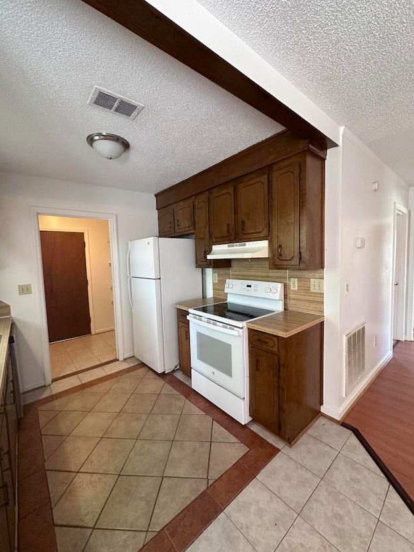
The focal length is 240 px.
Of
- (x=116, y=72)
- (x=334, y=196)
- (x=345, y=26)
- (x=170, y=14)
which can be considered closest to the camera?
(x=170, y=14)

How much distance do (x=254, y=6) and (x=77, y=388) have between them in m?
3.39

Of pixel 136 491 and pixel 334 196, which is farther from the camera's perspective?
pixel 334 196

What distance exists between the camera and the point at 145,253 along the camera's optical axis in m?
2.89

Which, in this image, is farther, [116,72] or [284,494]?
[284,494]

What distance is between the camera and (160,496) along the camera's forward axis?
1455 mm

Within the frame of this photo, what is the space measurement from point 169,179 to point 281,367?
2.42 metres

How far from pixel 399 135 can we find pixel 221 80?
1821mm

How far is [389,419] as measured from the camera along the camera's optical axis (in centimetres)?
205

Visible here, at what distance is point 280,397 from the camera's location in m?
1.74

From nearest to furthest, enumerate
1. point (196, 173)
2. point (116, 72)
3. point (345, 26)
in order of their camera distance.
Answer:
point (345, 26) → point (116, 72) → point (196, 173)

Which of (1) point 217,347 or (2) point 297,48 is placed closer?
(2) point 297,48

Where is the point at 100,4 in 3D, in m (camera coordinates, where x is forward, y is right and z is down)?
(0.75, -0.34, -0.86)

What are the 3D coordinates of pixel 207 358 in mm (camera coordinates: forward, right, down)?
(2323, 3, 812)

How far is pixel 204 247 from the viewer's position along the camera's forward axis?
279 cm

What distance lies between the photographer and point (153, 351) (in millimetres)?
2922

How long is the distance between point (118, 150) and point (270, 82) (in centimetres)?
125

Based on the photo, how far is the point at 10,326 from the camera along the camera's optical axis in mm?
2229

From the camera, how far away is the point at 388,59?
119 cm

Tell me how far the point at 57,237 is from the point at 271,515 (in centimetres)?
467

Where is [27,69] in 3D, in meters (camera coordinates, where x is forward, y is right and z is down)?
(1.16, -0.89, -1.02)

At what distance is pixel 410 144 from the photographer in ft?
7.00

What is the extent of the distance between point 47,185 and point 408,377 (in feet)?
15.4
